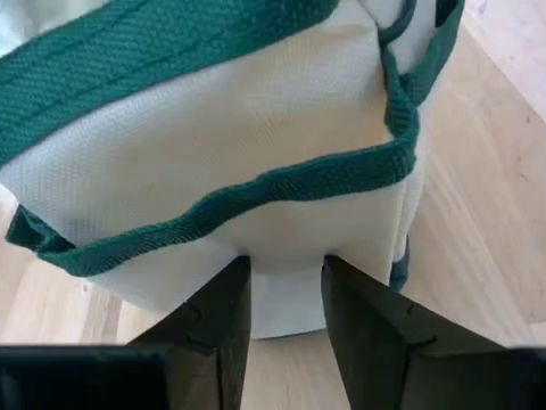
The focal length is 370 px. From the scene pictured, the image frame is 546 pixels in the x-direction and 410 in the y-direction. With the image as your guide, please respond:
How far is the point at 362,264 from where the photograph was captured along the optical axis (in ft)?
0.363

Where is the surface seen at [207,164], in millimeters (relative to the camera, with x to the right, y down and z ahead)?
(-15, -9, 84)

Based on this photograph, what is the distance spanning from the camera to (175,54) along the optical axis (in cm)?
6.6

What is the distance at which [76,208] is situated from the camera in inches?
3.39

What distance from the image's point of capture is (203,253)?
0.333 ft

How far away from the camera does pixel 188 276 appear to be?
0.358 ft

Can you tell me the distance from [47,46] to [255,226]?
59 mm

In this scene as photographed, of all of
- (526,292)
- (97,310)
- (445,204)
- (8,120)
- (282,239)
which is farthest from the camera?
(97,310)

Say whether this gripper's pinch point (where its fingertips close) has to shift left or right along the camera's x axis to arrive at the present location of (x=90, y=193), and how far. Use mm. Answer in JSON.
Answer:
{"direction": "left", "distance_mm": 46}

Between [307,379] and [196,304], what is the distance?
0.331ft

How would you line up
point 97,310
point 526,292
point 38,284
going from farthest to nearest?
point 38,284, point 97,310, point 526,292

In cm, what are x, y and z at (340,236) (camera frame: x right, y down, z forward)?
(1.8, 0.8, 10.0)

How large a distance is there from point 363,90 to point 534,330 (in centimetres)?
11.9

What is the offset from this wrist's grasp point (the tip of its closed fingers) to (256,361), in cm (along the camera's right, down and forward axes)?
(-1.1, 5.1, 5.5)

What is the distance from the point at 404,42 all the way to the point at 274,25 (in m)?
0.032

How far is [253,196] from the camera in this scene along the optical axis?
0.083 m

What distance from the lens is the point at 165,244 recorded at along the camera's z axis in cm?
9.4

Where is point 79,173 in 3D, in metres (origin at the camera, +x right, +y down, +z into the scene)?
(-0.043, -0.007, 0.079)

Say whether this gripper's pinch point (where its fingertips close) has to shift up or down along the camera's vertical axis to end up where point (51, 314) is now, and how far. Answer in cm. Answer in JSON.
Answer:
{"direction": "down", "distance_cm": 5.2}

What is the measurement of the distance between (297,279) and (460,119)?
0.142m

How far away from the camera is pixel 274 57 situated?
0.070m

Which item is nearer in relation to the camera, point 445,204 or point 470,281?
point 470,281

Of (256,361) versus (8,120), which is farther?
(256,361)

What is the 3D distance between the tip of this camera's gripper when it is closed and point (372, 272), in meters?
0.028

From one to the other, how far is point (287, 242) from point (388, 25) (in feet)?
0.184

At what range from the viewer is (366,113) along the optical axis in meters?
0.082

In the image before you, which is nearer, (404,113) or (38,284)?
(404,113)
